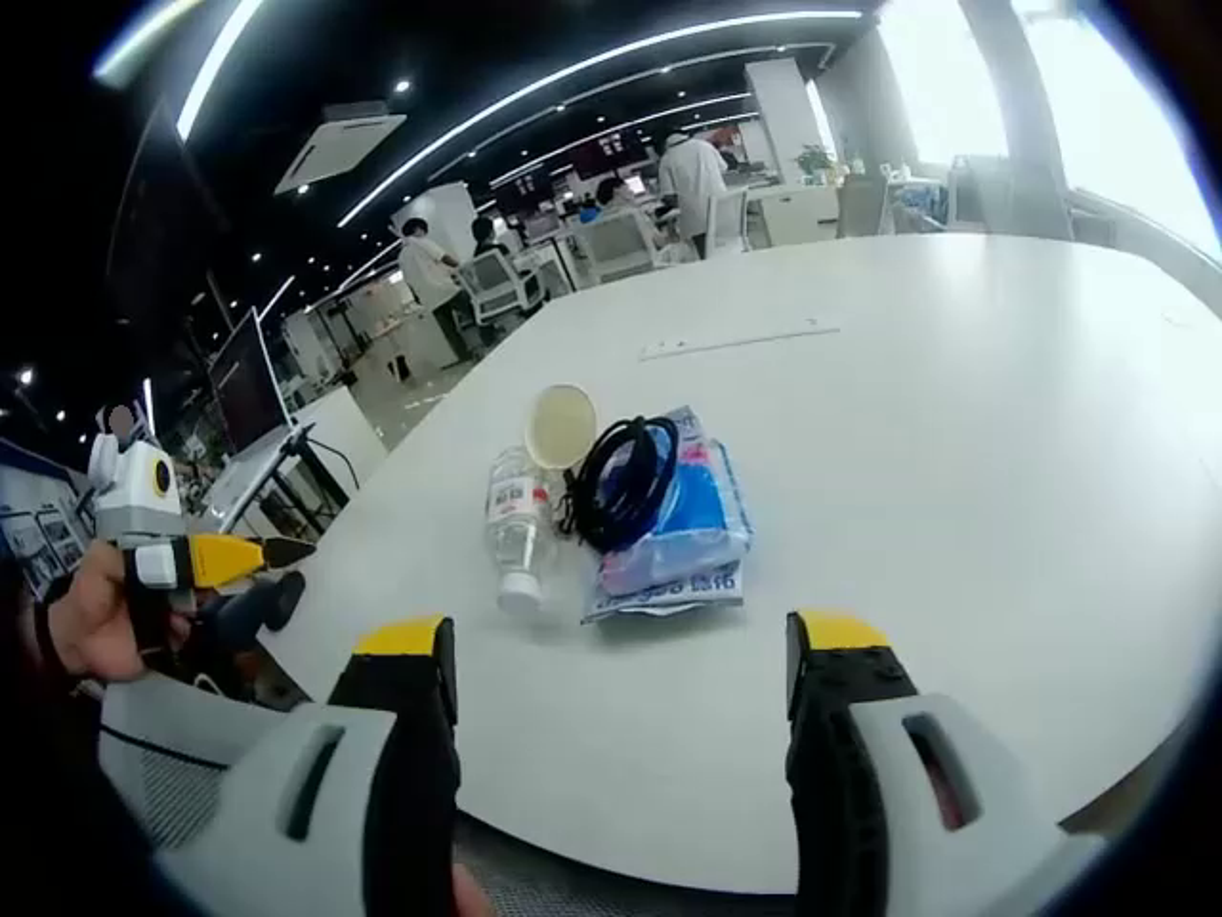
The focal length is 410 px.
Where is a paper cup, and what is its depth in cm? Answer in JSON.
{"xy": [562, 425], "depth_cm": 35.3}
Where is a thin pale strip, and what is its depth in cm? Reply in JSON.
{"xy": [741, 341], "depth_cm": 52.3}
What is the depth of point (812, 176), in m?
2.436
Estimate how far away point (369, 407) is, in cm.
405.5
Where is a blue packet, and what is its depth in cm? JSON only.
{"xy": [678, 535], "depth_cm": 24.1}
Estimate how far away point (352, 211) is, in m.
3.564
